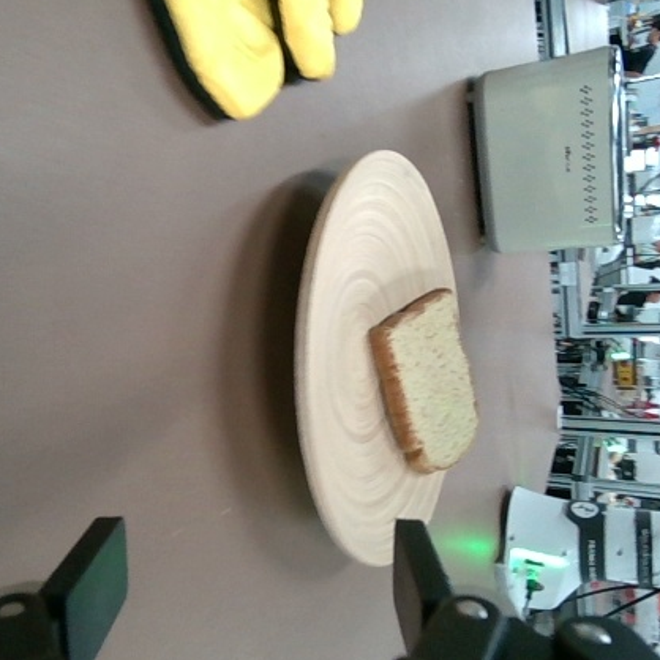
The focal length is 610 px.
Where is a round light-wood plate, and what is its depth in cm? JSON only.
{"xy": [378, 253], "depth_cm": 48.6}
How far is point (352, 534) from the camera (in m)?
0.400
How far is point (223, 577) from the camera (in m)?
0.342
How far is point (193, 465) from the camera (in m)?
0.322
